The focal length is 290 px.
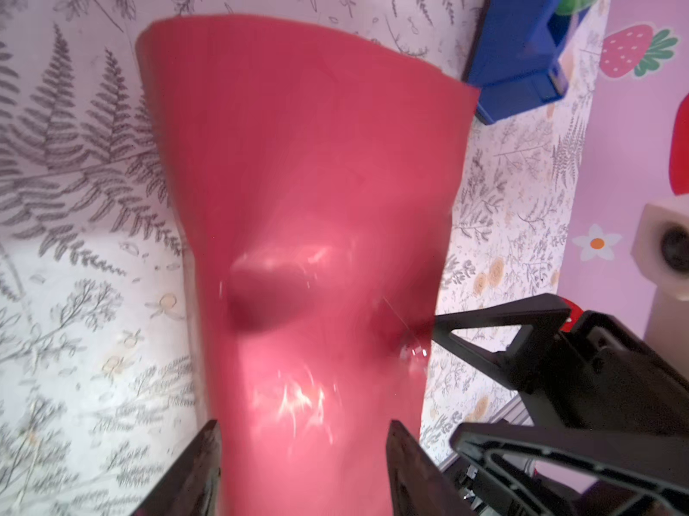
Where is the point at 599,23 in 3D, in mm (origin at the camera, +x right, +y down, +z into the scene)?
(353, -309, 480)

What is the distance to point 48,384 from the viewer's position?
0.122 m

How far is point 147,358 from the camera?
0.151 meters

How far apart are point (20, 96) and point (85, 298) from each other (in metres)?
0.086

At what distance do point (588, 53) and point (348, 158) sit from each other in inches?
21.47

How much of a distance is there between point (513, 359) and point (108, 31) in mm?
284

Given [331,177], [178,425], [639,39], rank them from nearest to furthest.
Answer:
[331,177] → [178,425] → [639,39]

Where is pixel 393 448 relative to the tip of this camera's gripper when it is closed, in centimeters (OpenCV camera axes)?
(2.8, -0.3, -0.6)

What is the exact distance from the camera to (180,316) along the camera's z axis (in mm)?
159

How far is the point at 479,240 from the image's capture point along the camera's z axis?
0.372m

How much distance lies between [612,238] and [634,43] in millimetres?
283

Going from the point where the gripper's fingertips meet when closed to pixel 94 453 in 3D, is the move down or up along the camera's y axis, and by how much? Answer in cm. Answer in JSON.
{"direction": "down", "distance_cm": 4.7}

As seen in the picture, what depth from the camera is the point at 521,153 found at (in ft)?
1.321

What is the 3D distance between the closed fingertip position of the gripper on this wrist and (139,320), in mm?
116

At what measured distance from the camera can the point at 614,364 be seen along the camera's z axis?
0.525 ft

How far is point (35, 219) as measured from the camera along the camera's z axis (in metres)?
0.113

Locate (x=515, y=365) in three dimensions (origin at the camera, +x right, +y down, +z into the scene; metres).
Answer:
(0.112, 0.068, 0.208)

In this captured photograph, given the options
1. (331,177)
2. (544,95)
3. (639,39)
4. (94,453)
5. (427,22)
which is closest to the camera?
(331,177)

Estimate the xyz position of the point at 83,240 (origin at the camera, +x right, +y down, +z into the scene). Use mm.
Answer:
(-127, -8, 125)

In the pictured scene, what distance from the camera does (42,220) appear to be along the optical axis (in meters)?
0.114

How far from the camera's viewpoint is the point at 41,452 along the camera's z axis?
12.4 cm

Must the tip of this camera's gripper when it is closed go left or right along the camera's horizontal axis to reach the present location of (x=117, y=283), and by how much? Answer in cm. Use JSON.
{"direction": "left", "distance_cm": 10.5}

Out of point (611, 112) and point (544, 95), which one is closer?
point (544, 95)

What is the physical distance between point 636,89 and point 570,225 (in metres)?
0.207

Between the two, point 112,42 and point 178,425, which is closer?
point 112,42

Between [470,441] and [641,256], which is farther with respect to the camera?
[641,256]

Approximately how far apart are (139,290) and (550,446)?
0.656ft
